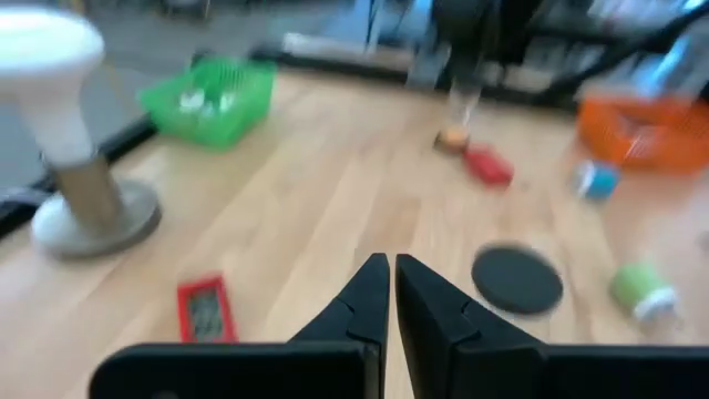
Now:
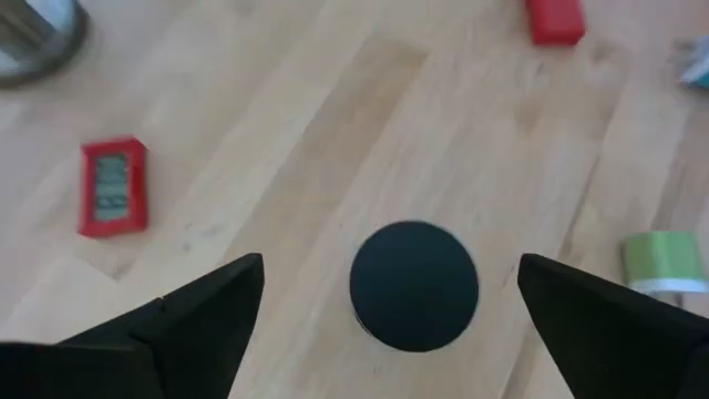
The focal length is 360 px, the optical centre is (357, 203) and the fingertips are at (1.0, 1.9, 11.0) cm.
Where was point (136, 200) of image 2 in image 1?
[227, 322]
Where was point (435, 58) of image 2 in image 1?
[427, 200]
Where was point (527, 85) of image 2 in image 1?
[493, 209]
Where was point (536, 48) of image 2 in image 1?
[488, 187]
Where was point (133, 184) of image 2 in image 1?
[225, 308]
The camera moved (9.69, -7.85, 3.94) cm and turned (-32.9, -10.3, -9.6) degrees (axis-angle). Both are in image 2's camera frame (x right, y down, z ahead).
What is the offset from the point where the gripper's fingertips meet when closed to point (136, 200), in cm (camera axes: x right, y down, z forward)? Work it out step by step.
Same point in image 1: (227, 322)
Lens distortion: small
With the camera's turn undone = (227, 322) rotated by (32.9, 10.3, 9.6) degrees = (298, 92)
Disparity in x = 298 - 136 = 162 px
Pixels from centre = 298 - 357 = -59 px
Depth = (focal length * move right - pixels from centre * move ahead) / disparity = (360 * 9.69 - (-59) * 3.94) / 162 = (3488.4 - (-232.46)) / 162 = 3720.86 / 162 = 23.0 cm
Right of the camera = (x - centre x) * depth / focal length = (136 - 357) * 23.0 / 360 = -14.1 cm
Down from the camera = (y - centre y) * depth / focal length = (200 - 203) * 23.0 / 360 = -0.2 cm
From the fingertips = (right, down, depth) - fingertips = (-14.1, -0.2, 23.0) - (1.0, 1.9, 11.0) = (-15.1, -2.1, 12.0) cm
Between the fingers? no
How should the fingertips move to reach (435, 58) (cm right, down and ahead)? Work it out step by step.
Same point in image 1: (427, 200)
Lens distortion: small
With the camera's turn undone = (427, 200) rotated by (32.9, 10.3, 9.6) degrees = (540, -18)
Disparity in x = 540 - 435 = 105 px
Pixels from centre = 540 - 357 = 183 px
Depth = (focal length * move right - pixels from centre * move ahead) / disparity = (360 * 9.69 - 183 * 3.94) / 105 = (3488.4 - 721.02) / 105 = 2767.38 / 105 = 26.4 cm
Right of the camera = (x - centre x) * depth / focal length = (435 - 357) * 26.4 / 360 = 5.7 cm
Down from the camera = (y - centre y) * depth / focal length = (58 - 203) * 26.4 / 360 = -10.6 cm
From the fingertips = (right, down, depth) - fingertips = (5.7, -10.6, 26.4) - (1.0, 1.9, 11.0) = (4.7, -12.5, 15.4) cm
Between the fingers? no
